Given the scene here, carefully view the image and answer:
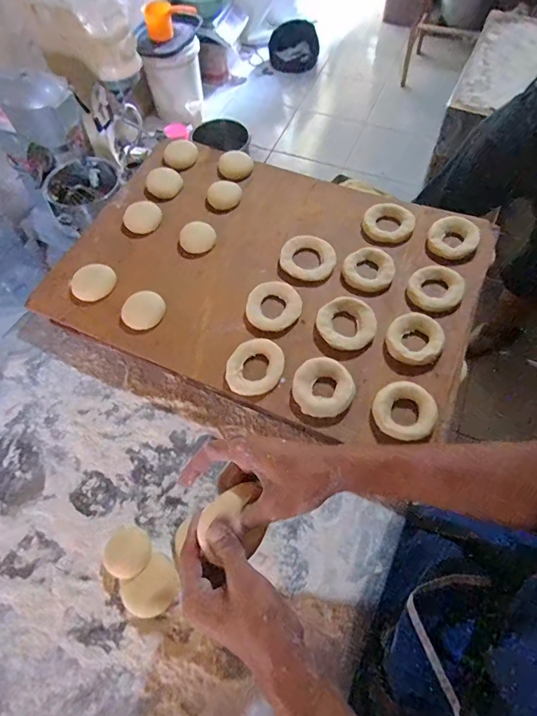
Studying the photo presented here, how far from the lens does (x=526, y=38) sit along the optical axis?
1346mm

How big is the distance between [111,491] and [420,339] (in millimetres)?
447

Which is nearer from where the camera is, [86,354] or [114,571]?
[114,571]

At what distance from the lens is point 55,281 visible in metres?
0.638

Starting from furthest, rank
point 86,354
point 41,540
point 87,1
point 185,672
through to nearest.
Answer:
point 87,1, point 86,354, point 41,540, point 185,672

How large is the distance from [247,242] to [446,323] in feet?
1.066

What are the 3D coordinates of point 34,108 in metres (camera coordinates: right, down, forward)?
(-0.793, -0.847, 1.430)

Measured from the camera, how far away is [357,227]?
667 millimetres

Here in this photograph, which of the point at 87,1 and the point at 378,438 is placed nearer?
the point at 378,438

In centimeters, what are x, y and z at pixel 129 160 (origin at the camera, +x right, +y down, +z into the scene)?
(-68.5, -97.4, 207.5)

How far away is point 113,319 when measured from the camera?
2.078 ft

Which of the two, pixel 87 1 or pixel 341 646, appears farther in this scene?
pixel 87 1

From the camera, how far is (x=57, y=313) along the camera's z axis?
625 mm

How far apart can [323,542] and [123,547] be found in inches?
9.23

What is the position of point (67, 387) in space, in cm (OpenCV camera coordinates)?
(-28.9, 4.3, 60.8)

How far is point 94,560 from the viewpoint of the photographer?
49.2cm

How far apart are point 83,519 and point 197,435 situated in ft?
0.553

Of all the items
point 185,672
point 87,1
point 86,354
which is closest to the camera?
point 185,672

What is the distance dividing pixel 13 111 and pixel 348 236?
4.711 ft

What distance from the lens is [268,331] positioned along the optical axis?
57.1 cm

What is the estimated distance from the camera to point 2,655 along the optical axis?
1.477 feet

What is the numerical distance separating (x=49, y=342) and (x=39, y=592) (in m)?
0.340

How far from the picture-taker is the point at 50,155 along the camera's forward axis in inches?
66.17
